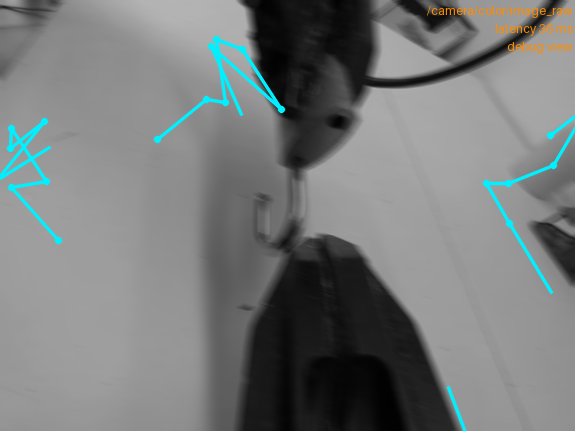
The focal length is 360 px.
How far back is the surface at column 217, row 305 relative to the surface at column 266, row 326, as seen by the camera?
About 13.2 cm
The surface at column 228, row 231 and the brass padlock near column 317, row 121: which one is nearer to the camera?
The brass padlock near column 317, row 121
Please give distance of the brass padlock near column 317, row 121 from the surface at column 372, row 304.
About 4.7 cm
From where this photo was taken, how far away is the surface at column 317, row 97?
About 9.0 cm
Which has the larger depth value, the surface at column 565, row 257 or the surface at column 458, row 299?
The surface at column 565, row 257
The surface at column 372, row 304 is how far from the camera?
About 6.5 cm
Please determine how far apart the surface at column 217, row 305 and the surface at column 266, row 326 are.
About 14.0 cm
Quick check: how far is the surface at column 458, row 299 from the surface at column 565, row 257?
About 27.6 cm
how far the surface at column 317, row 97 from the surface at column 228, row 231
About 15.2 cm
